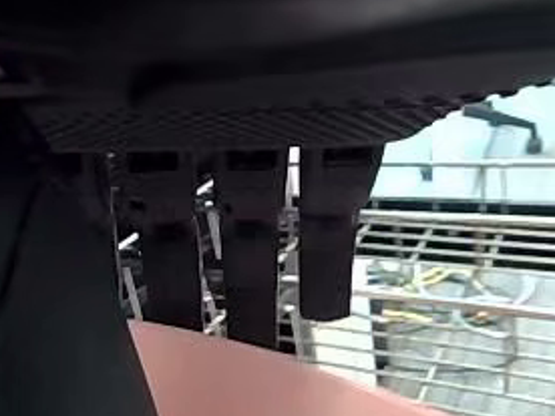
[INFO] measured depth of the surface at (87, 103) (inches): 2.6
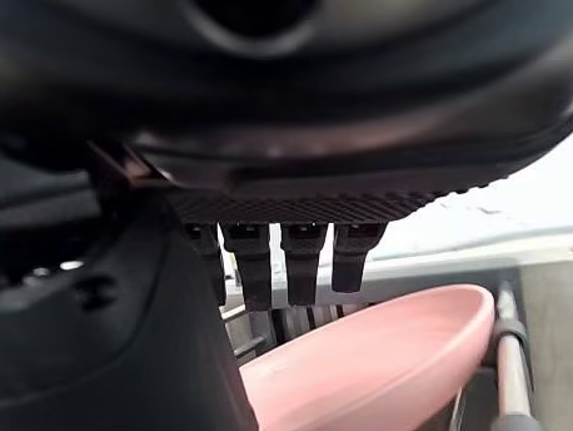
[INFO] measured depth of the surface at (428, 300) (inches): 9.4
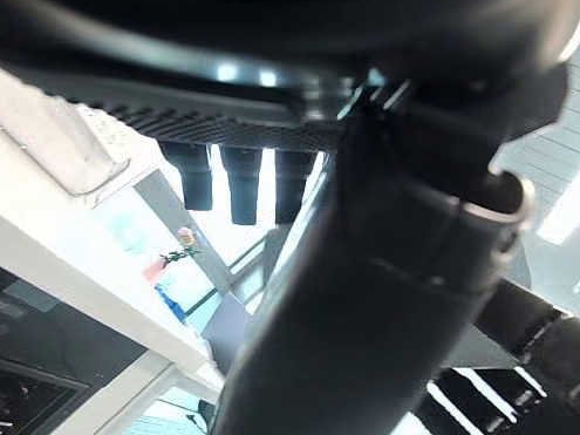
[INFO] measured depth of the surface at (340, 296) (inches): 2.4
